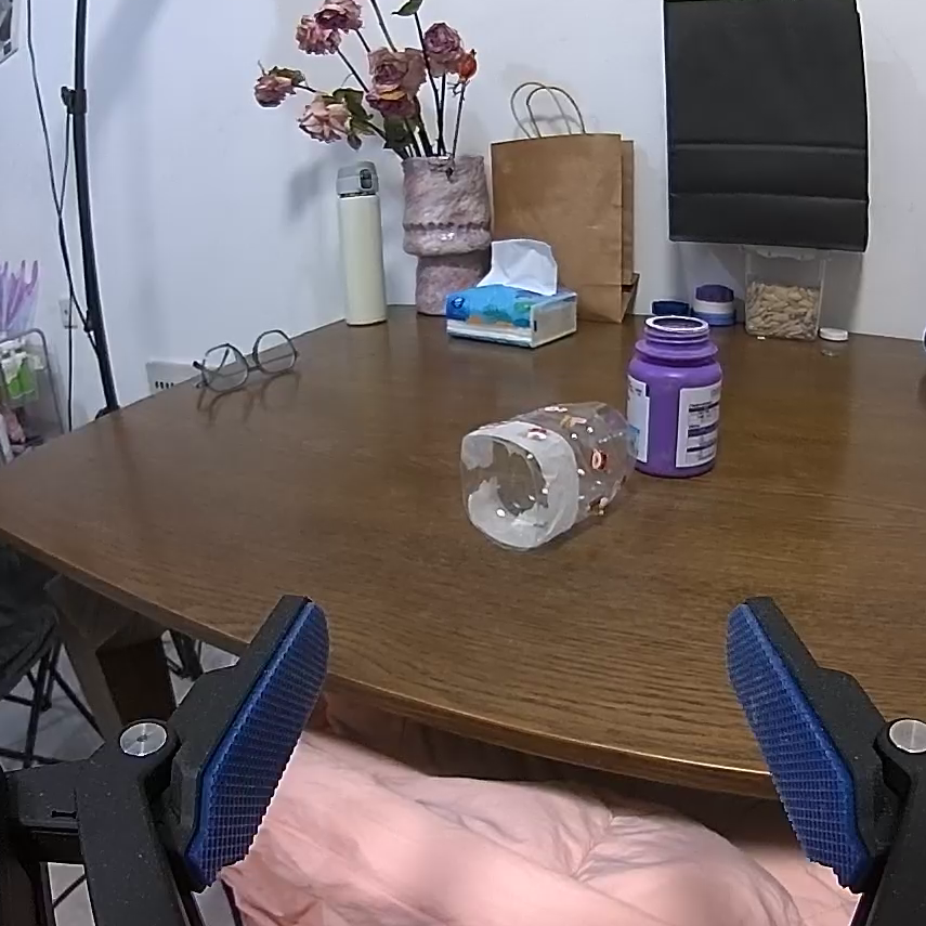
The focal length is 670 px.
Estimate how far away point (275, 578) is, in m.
0.34
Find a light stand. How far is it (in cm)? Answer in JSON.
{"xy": [78, 115], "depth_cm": 84.7}
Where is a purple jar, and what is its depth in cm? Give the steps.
Location: (676, 396)
Edges: (627, 392), (720, 392)
Span in the image = 720 − 627 = 93 px
True span ≈ 6.2 cm
Distance from the camera = focal length × true span ÷ span in the image = 670 × 6.2 ÷ 93 = 44.7 cm
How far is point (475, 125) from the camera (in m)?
0.98
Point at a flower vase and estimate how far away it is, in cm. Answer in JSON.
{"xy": [446, 232], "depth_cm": 94.1}
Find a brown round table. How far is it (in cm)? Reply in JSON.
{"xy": [863, 557], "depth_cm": 33.9}
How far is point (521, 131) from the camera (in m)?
0.96
